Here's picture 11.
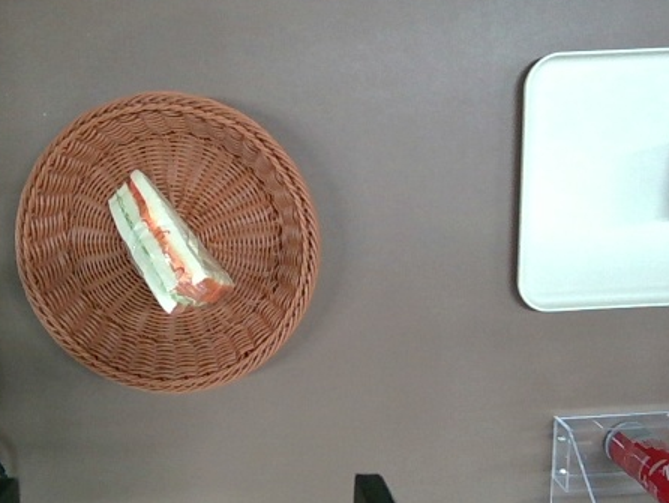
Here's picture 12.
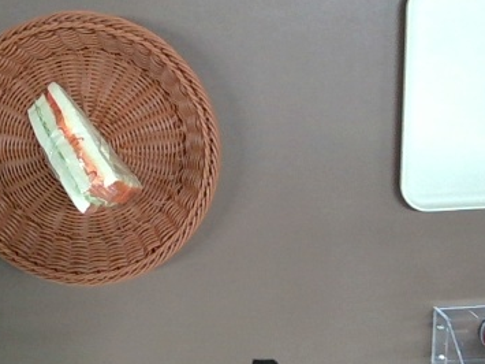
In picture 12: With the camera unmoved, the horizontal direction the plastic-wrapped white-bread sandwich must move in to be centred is right.
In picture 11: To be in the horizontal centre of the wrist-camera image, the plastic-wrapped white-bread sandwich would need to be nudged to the right.
